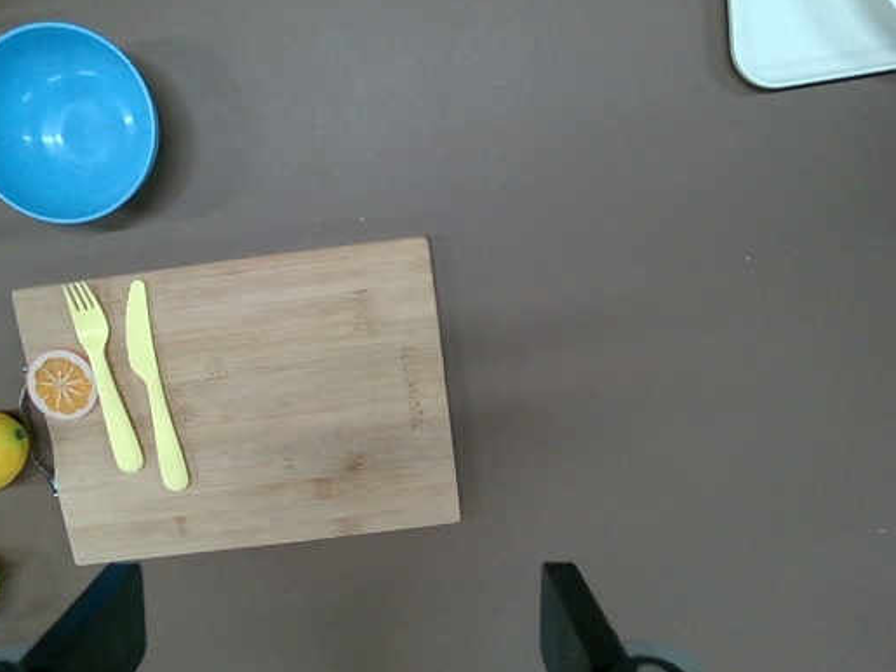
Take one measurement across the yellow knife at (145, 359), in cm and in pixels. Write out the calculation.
True size ~ 16.7 cm
Edge pixels: (129, 289), (176, 489)
Apparent size = sqrt((176 - 129)**2 + (489 - 289)**2) = 205 px
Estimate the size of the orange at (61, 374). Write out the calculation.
True size ~ 5.6 cm
Edge pixels: (61, 350), (61, 418)
Apparent size = 418 - 350 = 68 px
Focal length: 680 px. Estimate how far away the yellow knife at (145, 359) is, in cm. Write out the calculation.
Distance from the camera = focal length * true size / apparent size = 680 * 16.7 / 205 = 55.4 cm
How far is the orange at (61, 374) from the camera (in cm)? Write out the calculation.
Distance from the camera = focal length * true size / apparent size = 680 * 5.6 / 68 = 56.0 cm
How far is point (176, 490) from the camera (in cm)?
55.5
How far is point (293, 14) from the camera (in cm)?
50.2
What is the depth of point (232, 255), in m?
0.53
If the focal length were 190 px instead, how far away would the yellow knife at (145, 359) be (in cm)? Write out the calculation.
Distance from the camera = focal length * true size / apparent size = 190 * 16.7 / 205 = 15.5 cm
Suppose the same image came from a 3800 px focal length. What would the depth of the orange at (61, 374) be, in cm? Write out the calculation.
Distance from the camera = focal length * true size / apparent size = 3800 * 5.6 / 68 = 312.9 cm
